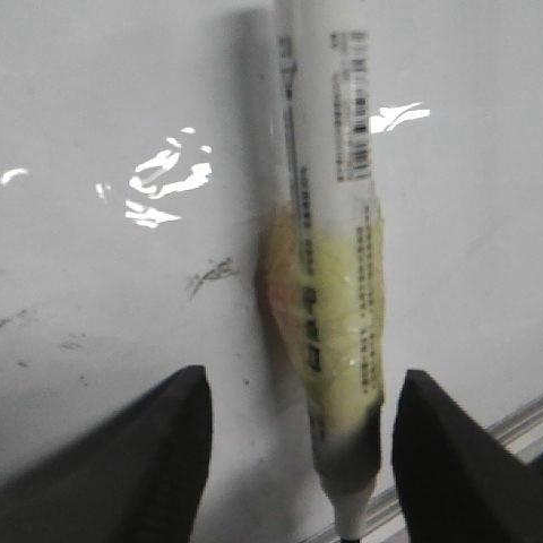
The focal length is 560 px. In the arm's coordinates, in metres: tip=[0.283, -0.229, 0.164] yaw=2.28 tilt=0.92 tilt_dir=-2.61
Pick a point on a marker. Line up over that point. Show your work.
Marker: at (333, 260)
Going straight down, the gripper lands at: (303, 407)
Offset right in the picture: about -0.003 m
Offset up in the picture: about 0.020 m
Picture right, in the arm's axes = (cos(yaw), sin(yaw)) = (cos(2.28), sin(2.28)) = (-0.651, 0.759)
Picture up, in the arm's axes = (-sin(yaw), cos(yaw)) = (-0.759, -0.651)
Move = offset right * picture right + offset up * picture up = -0.003 * (-0.651, 0.759) + 0.020 * (-0.759, -0.651) = (-0.013, -0.015) m
Goal = tip + move = (0.283, -0.229) + (-0.013, -0.015) = (0.270, -0.244) m
Distance to move = sqrt((-0.013)^2 + (-0.015)^2) = 0.01985 m
Already lined up (within 0.02 m)? 0.01985 < 0.02, so yes
